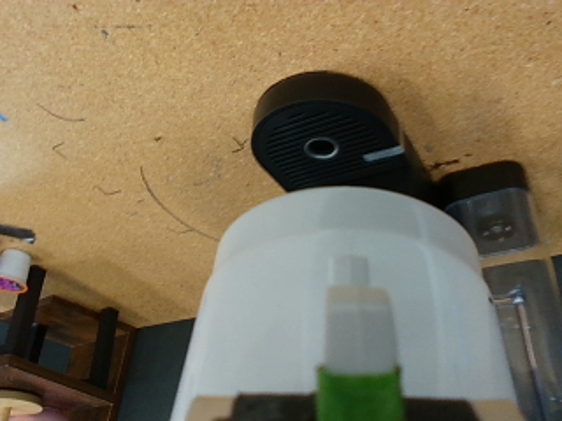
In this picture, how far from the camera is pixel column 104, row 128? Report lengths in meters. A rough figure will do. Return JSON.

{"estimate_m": 0.49}

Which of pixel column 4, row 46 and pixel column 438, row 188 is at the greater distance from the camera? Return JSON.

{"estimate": "pixel column 438, row 188"}

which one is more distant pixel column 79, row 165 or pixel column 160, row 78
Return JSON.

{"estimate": "pixel column 79, row 165"}

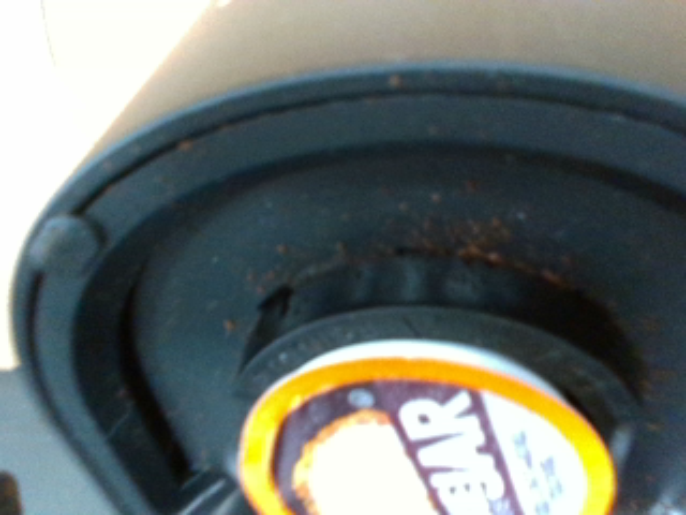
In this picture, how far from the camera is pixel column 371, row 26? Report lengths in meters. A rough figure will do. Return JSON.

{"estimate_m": 0.06}

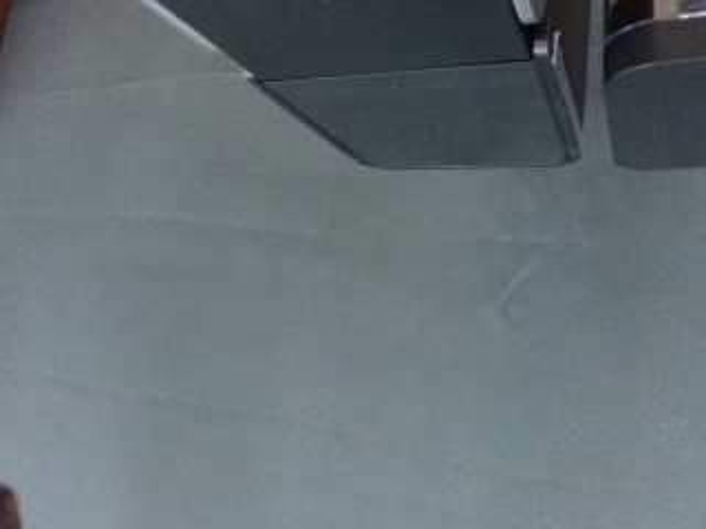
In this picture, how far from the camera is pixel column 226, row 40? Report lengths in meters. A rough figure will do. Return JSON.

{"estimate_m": 0.24}

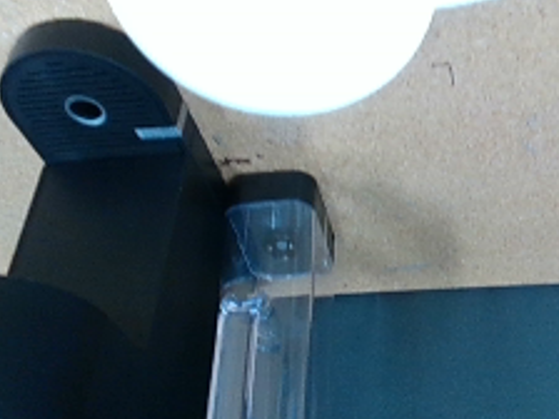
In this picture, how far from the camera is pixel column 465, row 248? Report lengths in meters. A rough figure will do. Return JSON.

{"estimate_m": 0.70}

